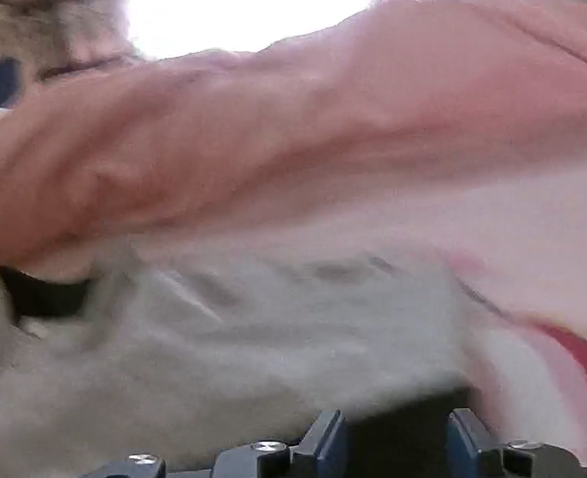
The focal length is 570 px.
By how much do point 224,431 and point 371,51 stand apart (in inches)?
21.32

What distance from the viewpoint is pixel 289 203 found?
55.8cm

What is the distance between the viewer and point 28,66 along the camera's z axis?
2.003m

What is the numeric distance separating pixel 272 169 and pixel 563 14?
0.394 meters

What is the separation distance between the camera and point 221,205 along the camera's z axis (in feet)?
1.979

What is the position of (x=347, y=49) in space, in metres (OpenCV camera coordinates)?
(0.061, -0.235, 0.689)

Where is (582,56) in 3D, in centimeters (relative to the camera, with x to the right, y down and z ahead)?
(32.2, -21.8, 58.4)

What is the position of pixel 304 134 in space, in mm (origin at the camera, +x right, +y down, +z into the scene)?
(10, -111, 618)

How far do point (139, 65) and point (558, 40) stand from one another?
1.652 feet

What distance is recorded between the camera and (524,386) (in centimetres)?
26.1

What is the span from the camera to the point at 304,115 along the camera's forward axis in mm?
630

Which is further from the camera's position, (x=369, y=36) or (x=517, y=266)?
(x=369, y=36)

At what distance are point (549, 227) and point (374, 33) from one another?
39.9 cm

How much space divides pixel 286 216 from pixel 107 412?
0.954 feet

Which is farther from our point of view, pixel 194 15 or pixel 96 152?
pixel 194 15

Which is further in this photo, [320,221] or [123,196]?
[123,196]

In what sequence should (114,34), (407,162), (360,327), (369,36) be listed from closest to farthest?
1. (360,327)
2. (407,162)
3. (369,36)
4. (114,34)

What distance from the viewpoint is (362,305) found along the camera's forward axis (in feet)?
1.051

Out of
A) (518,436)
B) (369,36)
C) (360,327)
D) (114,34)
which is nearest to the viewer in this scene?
(518,436)

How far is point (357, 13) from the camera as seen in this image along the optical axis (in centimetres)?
73.9

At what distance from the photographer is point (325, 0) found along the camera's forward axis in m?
2.685

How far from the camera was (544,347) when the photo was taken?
27.9 cm

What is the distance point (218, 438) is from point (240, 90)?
0.501m
